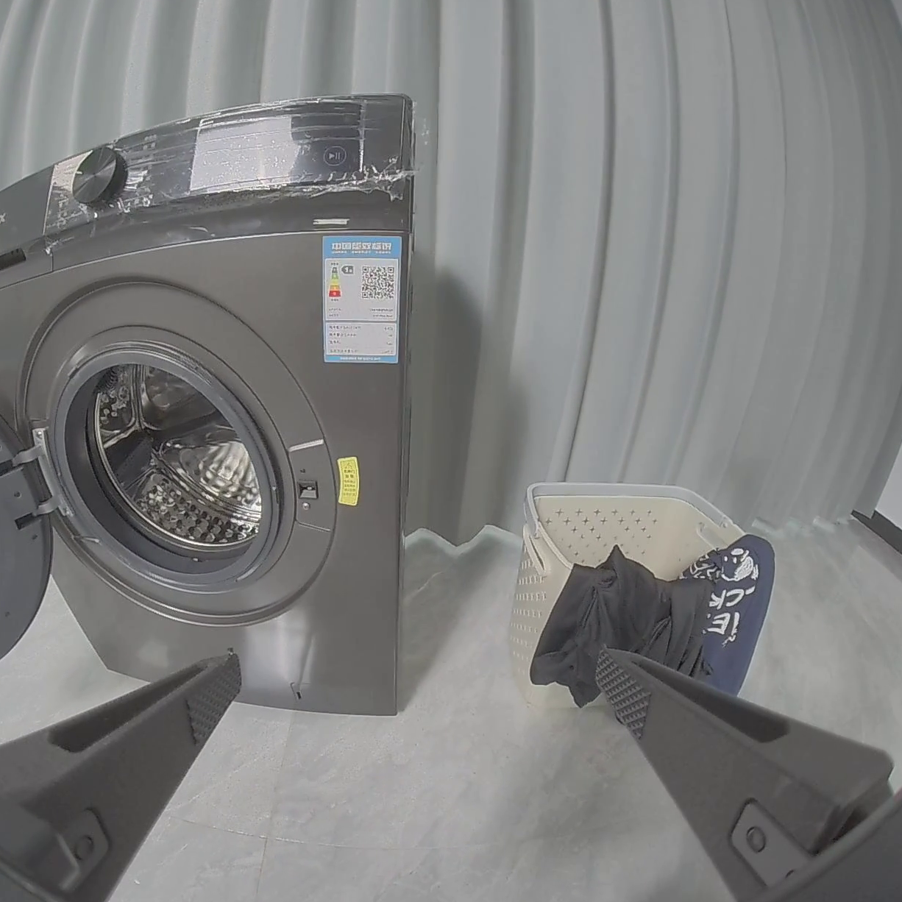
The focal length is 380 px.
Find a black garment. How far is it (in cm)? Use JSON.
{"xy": [614, 602], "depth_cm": 42.5}
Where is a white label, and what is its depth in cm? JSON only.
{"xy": [360, 268], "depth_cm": 29.9}
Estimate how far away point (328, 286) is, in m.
0.305
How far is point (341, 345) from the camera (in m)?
0.328
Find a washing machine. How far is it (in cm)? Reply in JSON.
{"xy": [178, 438], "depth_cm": 70.1}
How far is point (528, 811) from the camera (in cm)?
44.7
